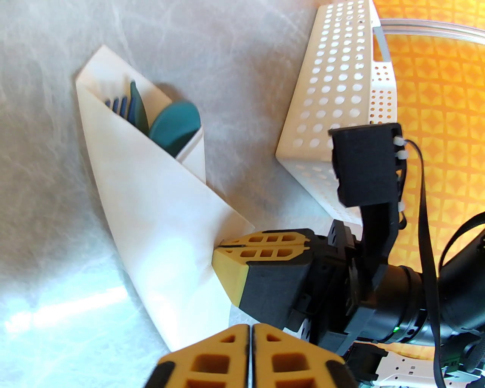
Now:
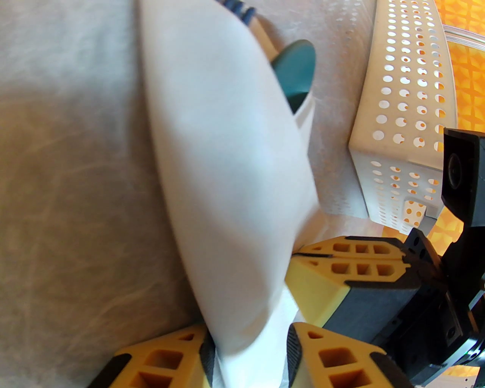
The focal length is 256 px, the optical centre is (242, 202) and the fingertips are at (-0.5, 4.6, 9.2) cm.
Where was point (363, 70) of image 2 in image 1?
[291, 87]
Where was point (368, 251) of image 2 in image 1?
[277, 240]
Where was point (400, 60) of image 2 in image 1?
[324, 71]
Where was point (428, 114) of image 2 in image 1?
[342, 116]
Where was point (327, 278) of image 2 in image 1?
[235, 261]
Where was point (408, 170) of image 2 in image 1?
[326, 168]
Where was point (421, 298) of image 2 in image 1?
[321, 274]
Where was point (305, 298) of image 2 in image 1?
[225, 278]
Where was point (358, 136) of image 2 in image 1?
[281, 146]
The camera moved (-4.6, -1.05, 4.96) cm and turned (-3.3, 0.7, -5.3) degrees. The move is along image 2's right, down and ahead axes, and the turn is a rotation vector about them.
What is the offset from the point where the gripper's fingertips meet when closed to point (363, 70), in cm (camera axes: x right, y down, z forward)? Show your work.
Same point in image 1: (291, 87)
Lens distortion: too large to triangulate
Depth by eye: about 17.7 cm
Right of the camera: about 10.3 cm
Down from the camera: about -11.3 cm
From the fingertips = (right, down, depth) - fingertips = (10.3, -11.3, 17.7) - (-0.5, 4.6, 9.2) = (10.8, -15.9, 8.5) cm
Between the fingers? no
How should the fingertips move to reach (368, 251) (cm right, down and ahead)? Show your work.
Same point in image 1: (277, 240)
Lens distortion: too large to triangulate
Depth by eye: about 12.4 cm
Right of the camera: about 6.8 cm
Down from the camera: about 2.7 cm
From the fingertips = (right, down, depth) - fingertips = (6.8, 2.7, 12.4) - (-0.5, 4.6, 9.2) = (7.3, -1.9, 3.2) cm
Between the fingers? no
